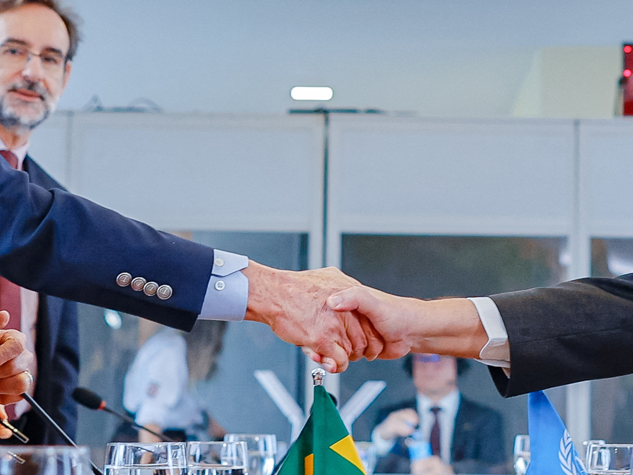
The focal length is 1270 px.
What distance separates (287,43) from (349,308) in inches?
201

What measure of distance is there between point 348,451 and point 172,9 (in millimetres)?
5172

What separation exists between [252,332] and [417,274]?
0.69 m

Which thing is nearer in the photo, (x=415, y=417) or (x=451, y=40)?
(x=415, y=417)

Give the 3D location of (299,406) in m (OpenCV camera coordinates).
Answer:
(-0.06, 0.65, 4.91)

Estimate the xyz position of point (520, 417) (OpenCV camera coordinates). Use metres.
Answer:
(0.79, 0.70, 4.86)

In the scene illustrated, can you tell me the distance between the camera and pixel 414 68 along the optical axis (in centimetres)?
725

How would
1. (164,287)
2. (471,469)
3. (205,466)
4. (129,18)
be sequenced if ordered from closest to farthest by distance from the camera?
(205,466)
(164,287)
(471,469)
(129,18)

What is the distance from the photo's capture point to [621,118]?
16.5 feet

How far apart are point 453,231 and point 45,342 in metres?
2.31

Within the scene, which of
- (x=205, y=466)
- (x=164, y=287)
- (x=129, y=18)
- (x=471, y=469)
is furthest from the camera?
(x=129, y=18)

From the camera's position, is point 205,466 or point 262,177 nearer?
point 205,466

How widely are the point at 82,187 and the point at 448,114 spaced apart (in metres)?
1.95

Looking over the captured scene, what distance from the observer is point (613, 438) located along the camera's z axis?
15.8 ft

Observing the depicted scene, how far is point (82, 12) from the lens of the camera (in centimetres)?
649

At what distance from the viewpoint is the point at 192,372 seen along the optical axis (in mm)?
4890

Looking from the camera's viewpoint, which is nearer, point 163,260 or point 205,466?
point 205,466

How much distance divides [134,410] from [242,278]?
316 centimetres

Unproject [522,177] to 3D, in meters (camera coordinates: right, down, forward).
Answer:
(0.83, -0.24, 5.03)

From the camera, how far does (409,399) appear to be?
4870 millimetres

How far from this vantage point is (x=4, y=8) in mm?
3393

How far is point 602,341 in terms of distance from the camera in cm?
176

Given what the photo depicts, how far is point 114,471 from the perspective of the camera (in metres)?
1.24
